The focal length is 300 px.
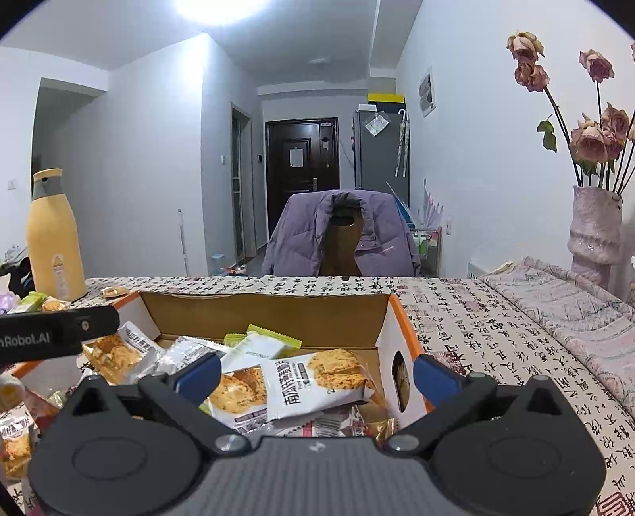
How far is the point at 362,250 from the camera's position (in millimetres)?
1107

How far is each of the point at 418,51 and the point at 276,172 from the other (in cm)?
310.5

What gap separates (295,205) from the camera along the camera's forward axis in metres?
1.155

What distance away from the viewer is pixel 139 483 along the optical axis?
0.037 m

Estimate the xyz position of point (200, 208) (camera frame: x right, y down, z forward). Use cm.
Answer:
(-109.9, -73.4, 253.8)

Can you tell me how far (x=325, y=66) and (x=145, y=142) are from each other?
2514 millimetres

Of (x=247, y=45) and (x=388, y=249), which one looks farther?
(x=247, y=45)

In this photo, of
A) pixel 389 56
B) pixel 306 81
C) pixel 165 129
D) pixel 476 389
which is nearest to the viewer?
pixel 476 389

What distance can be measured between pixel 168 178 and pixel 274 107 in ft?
8.431

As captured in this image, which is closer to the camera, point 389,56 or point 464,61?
point 464,61

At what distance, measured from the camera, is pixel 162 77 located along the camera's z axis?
2119 mm

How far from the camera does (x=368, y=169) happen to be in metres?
2.777

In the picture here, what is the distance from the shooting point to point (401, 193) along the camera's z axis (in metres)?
2.798

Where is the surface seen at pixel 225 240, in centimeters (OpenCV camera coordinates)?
(-103.4, -51.7, 314.6)

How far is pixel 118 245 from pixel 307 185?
9.695 feet

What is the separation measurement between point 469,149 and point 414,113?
1.314 m

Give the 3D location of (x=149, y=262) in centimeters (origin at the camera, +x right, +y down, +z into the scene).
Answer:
(-176.0, -25.7, 270.9)

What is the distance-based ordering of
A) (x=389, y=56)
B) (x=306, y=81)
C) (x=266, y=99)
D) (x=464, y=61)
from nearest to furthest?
1. (x=464, y=61)
2. (x=389, y=56)
3. (x=306, y=81)
4. (x=266, y=99)

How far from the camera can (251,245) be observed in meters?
4.082

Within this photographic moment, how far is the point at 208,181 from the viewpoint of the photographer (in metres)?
2.623

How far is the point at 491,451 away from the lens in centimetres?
4.6

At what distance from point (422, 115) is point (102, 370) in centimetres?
260.1
